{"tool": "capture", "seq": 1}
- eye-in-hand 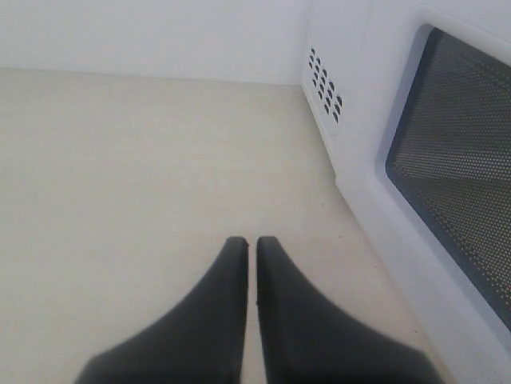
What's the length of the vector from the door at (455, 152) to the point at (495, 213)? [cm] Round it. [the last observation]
Approx. 5 centimetres
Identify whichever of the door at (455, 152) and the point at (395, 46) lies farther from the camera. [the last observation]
The point at (395, 46)
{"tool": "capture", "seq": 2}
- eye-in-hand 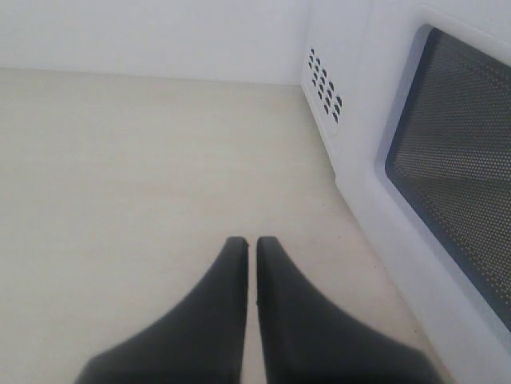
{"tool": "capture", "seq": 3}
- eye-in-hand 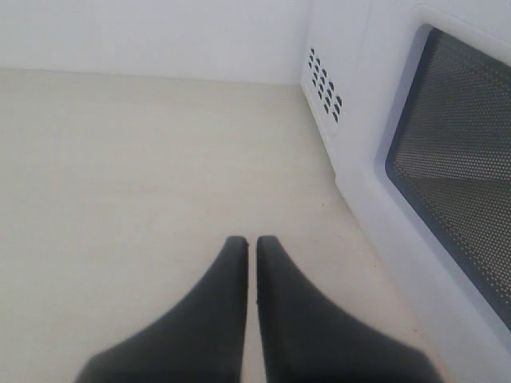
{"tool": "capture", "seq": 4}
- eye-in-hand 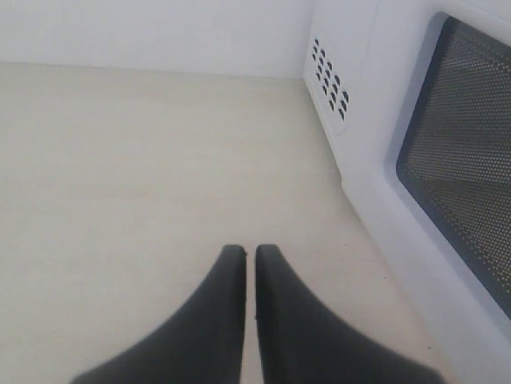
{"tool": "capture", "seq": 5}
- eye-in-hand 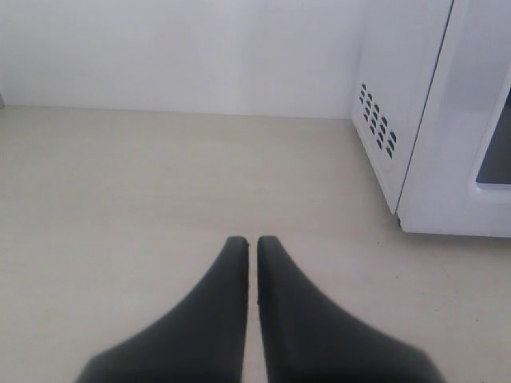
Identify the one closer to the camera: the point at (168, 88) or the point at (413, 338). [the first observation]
The point at (413, 338)
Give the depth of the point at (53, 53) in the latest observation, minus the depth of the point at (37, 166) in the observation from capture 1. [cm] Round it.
20 centimetres
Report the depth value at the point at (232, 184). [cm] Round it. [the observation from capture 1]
Approx. 45 centimetres
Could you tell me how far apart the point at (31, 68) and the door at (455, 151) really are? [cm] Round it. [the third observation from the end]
Approx. 64 centimetres
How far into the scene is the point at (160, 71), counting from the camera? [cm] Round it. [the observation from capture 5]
Approx. 65 centimetres
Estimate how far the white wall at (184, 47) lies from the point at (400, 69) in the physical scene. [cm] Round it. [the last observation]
Approx. 34 centimetres
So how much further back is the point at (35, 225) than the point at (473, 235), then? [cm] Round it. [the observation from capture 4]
Approx. 10 centimetres
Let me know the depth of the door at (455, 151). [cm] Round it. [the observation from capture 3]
Approx. 27 centimetres
